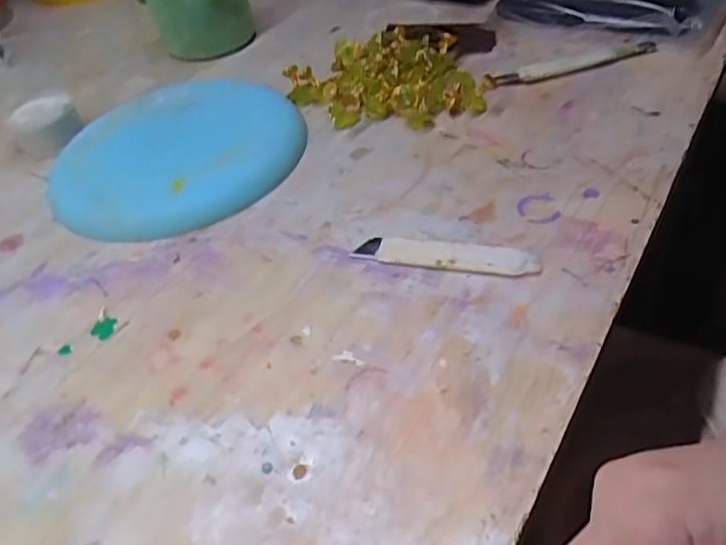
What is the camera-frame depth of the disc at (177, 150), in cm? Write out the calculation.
Opposite edges: (51, 211), (299, 110)
Physical size parallel to the image plane: about 19.5 cm
Apparent size = sqrt((299 - 51)^2 + (211 - 110)^2) = 268 px
Focal length: about 610 px
Distance = focal length * physical size / apparent size = 610 * 19.5 / 268 = 44.4 cm
